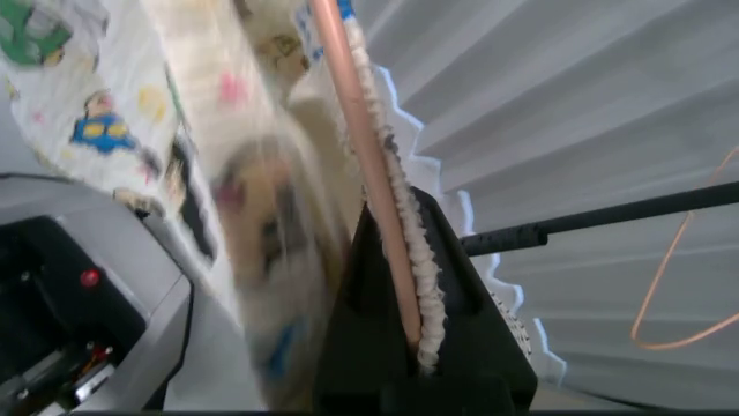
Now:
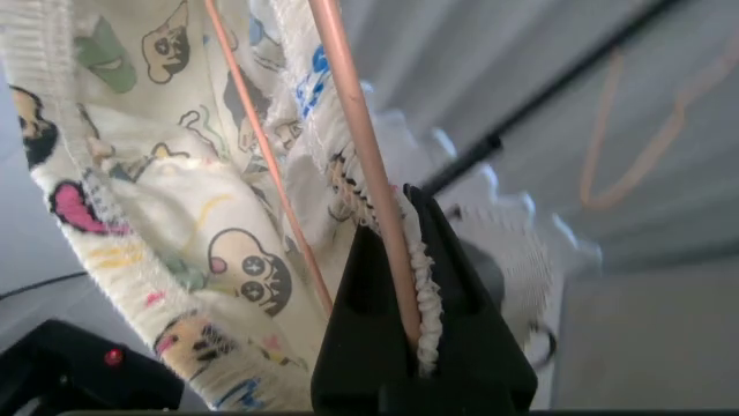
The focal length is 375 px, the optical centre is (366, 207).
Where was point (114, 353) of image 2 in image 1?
[92, 275]
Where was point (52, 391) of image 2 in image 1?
[12, 281]
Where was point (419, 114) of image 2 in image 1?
[456, 169]
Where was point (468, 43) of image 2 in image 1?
[530, 127]
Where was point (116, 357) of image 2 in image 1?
[92, 280]
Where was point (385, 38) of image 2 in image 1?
[455, 90]
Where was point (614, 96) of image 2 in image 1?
[641, 232]
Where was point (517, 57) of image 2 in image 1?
[569, 159]
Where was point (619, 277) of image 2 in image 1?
[576, 399]
